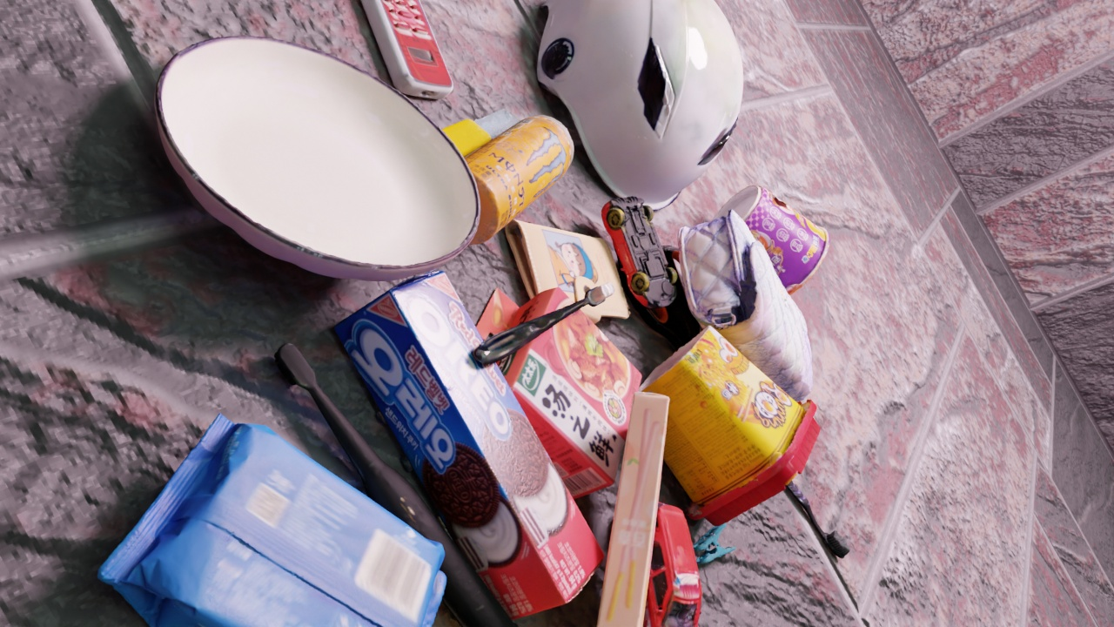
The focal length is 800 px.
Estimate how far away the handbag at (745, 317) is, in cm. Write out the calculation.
Edge pixels: (697, 224), (800, 402)
Physical size ≈ 19.8 cm
Size in the image = √((800 − 697)² + (402 − 224)²) = 206 px
Depth = focal length × physical size / size in the image = 800 × 19.8 / 206 = 76.9 cm
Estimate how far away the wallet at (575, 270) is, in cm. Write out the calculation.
Edge pixels: (506, 227), (628, 317)
Physical size ≈ 12.5 cm
Size in the image = √((628 − 506)² + (317 − 227)²) = 152 px
Depth = focal length × physical size / size in the image = 800 × 12.5 / 152 = 65.8 cm
